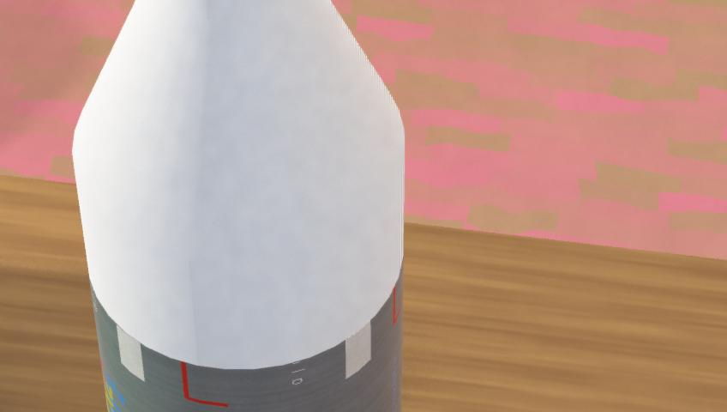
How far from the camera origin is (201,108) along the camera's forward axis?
46.6 cm

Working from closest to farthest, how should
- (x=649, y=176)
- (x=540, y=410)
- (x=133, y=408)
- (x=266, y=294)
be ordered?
(x=266, y=294), (x=133, y=408), (x=540, y=410), (x=649, y=176)

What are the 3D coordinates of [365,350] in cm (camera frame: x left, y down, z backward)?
(-0.1, 3.4, -52.2)

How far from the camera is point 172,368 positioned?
51.1 centimetres

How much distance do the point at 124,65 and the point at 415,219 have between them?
1.40 meters

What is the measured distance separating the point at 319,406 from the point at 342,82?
8.6cm

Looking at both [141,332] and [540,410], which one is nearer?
[141,332]

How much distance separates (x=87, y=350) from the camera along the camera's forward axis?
27.75 inches

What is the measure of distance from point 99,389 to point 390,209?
0.22 m

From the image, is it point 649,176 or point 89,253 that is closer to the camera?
point 89,253

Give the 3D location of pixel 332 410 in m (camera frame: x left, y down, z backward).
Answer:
(0.007, 0.049, -0.527)

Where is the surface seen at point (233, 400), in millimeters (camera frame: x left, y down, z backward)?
(30, 45, -514)

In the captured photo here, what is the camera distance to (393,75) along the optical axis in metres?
1.99

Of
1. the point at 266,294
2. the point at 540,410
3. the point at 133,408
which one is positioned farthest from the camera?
the point at 540,410

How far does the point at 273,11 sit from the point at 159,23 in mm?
24

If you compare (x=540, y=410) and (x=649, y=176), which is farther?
(x=649, y=176)

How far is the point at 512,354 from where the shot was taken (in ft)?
2.31

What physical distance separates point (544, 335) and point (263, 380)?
0.21 m

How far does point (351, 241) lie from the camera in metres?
0.49

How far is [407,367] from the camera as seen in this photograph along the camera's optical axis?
0.70 meters

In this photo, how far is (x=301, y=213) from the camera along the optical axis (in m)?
0.48

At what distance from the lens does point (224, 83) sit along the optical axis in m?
0.46

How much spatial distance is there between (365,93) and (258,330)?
59 mm
